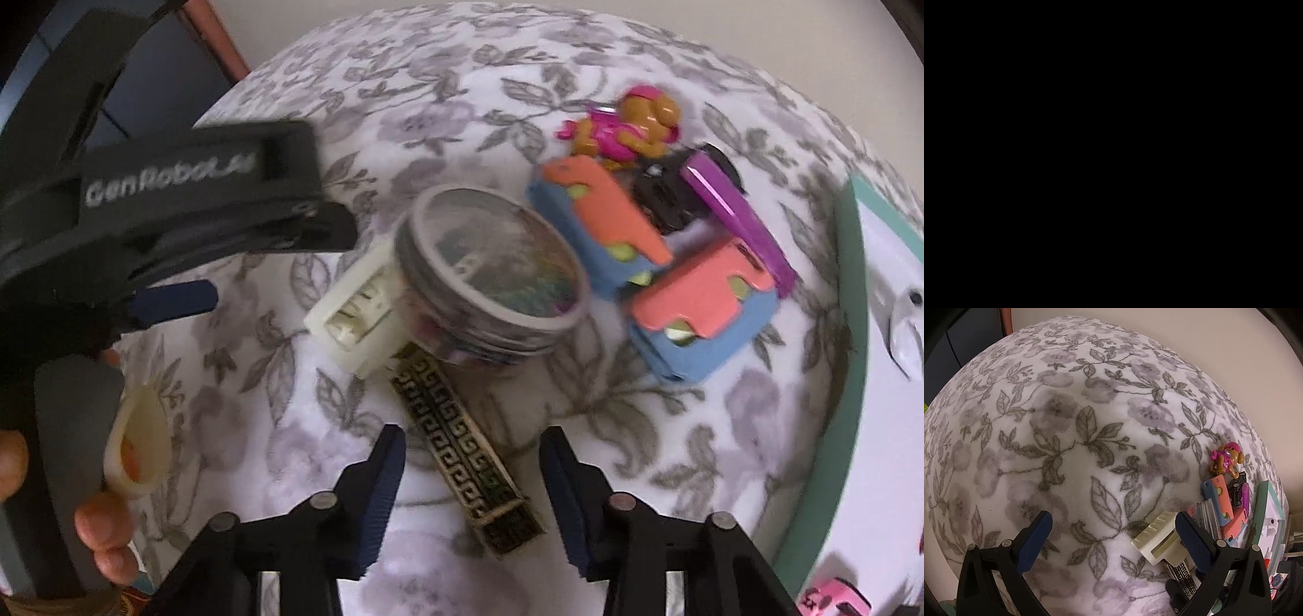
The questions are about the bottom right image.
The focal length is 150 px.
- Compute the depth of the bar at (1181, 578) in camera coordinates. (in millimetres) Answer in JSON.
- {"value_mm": 113}
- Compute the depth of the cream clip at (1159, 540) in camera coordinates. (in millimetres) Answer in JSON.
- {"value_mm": 117}
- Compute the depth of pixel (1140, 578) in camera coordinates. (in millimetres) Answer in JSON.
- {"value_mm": 130}
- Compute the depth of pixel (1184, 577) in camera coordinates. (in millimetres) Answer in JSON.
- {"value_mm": 113}
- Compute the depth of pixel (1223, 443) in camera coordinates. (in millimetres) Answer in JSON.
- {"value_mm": 205}
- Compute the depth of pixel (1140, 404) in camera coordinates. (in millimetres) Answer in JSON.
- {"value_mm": 192}
